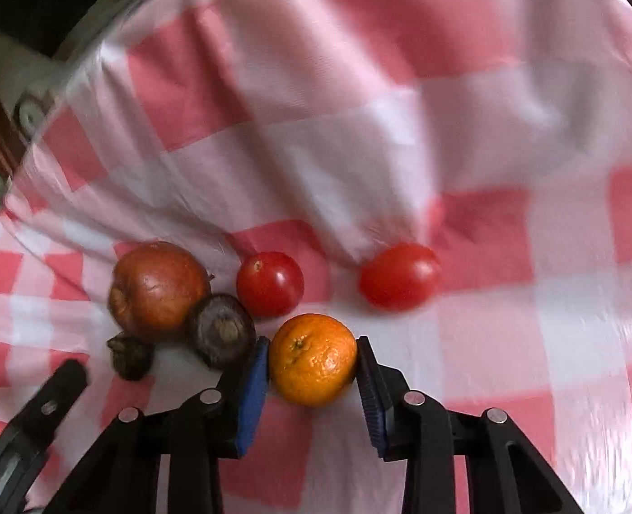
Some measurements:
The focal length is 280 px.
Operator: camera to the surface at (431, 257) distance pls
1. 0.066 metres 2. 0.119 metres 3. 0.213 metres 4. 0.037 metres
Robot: 2. 0.119 metres
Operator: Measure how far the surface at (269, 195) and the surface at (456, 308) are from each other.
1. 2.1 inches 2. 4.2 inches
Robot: 2. 4.2 inches
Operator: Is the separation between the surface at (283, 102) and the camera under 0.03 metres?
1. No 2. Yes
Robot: 1. No
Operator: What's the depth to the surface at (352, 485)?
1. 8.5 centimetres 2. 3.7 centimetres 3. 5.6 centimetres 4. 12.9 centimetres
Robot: 1. 8.5 centimetres
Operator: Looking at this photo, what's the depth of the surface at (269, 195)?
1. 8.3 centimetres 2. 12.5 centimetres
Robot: 2. 12.5 centimetres
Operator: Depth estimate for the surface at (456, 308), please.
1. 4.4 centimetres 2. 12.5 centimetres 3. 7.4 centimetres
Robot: 2. 12.5 centimetres
